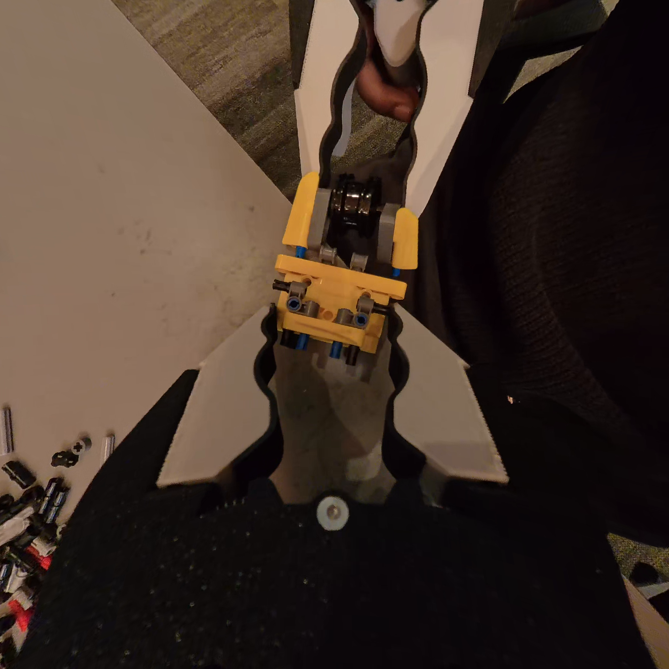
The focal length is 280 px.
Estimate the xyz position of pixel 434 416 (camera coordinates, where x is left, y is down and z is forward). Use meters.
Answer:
(-0.027, 0.022, 0.076)

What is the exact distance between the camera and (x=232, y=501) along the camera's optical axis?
0.067 metres

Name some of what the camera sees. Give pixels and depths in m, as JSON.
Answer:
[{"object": "dark sweater", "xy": [543, 253], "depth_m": 0.174}, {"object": "black wheel", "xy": [353, 206], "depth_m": 0.143}, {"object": "yellow building-brick assembly", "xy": [336, 289], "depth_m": 0.141}]

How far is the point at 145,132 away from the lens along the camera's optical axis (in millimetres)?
169

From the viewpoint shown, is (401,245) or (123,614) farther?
(401,245)

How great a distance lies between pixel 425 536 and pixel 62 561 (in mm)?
63

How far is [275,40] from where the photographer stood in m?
1.023

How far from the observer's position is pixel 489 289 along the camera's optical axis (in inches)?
7.76

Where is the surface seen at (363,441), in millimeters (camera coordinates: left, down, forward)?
(-15, 56, 146)

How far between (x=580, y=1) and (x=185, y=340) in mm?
461

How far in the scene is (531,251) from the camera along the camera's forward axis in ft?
0.573

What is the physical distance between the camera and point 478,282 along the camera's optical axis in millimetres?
204

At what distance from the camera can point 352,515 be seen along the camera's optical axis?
0.169 feet

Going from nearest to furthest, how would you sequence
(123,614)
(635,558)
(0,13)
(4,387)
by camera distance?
1. (123,614)
2. (4,387)
3. (0,13)
4. (635,558)

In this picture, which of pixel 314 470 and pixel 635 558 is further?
pixel 635 558

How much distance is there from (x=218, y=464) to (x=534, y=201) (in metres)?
0.220

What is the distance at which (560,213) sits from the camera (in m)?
0.167

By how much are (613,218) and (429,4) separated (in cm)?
14.0
